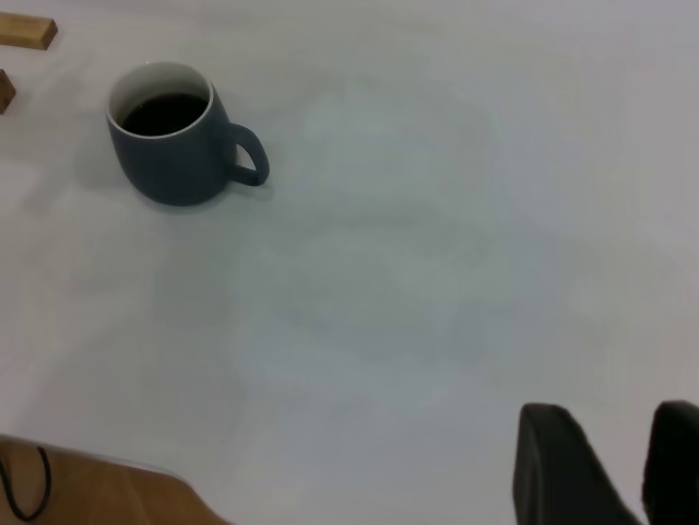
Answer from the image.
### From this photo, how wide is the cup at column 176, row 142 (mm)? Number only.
93

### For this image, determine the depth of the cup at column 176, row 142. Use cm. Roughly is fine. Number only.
51

